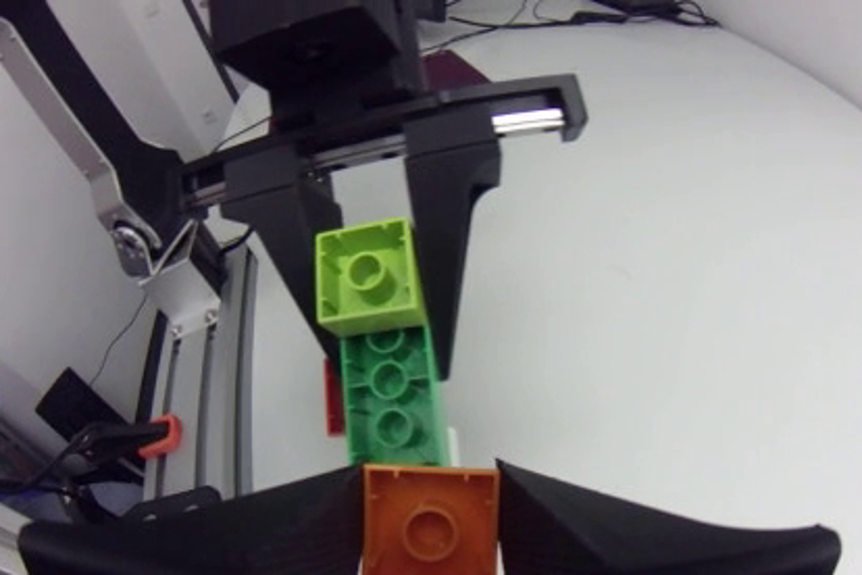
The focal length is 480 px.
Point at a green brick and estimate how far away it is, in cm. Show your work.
Pixel: (369, 298)
Opposite edges: (318, 287), (414, 271)
Span in the image = sqrt((414 - 318)**2 + (287 - 271)**2) = 97 px
True span ~ 3.1 cm
Depth = focal length * true span / span in the image = 480 * 3.1 / 97 = 15.3 cm
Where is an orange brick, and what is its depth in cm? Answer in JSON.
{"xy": [429, 503], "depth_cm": 10.7}
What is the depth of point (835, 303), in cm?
27.9
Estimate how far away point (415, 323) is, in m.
0.15
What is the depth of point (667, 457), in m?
0.26
